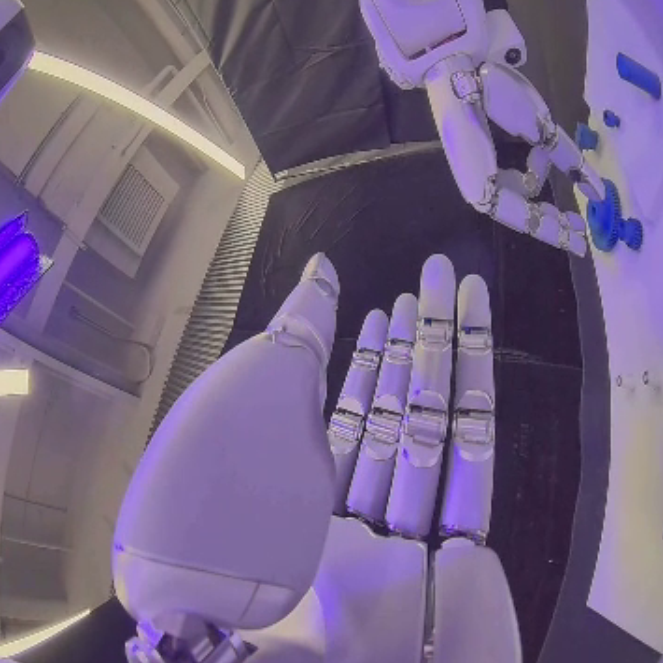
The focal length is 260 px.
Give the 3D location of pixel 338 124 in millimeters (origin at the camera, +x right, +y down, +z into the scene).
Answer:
(62, -844, 1149)

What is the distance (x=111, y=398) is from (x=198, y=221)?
1.320 metres

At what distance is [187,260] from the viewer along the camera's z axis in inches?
68.07

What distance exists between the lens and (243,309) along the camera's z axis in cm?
121.0

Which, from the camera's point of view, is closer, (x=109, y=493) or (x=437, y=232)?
(x=437, y=232)

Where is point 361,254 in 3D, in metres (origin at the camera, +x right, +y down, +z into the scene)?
(0.121, -0.245, 1.000)

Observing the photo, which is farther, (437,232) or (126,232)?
(126,232)

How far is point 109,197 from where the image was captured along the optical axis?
1226 millimetres

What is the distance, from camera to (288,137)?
122.6 cm

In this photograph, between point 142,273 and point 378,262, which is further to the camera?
point 142,273

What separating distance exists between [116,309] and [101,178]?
2.487ft

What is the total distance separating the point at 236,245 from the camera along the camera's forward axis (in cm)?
149.7

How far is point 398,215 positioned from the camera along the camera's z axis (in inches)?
39.35

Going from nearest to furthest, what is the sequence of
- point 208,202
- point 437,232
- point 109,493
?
1. point 437,232
2. point 109,493
3. point 208,202

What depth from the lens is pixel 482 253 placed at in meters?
0.782

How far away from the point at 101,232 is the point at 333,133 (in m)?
1.594

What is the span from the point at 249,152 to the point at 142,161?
86.2cm

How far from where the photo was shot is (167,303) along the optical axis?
1.627m

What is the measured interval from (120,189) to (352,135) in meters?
1.578

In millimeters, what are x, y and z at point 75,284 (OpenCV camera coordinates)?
(-1666, -317, 1114)

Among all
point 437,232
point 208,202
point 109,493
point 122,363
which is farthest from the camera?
point 208,202

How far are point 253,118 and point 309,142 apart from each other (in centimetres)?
31.5

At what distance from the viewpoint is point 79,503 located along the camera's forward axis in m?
0.978
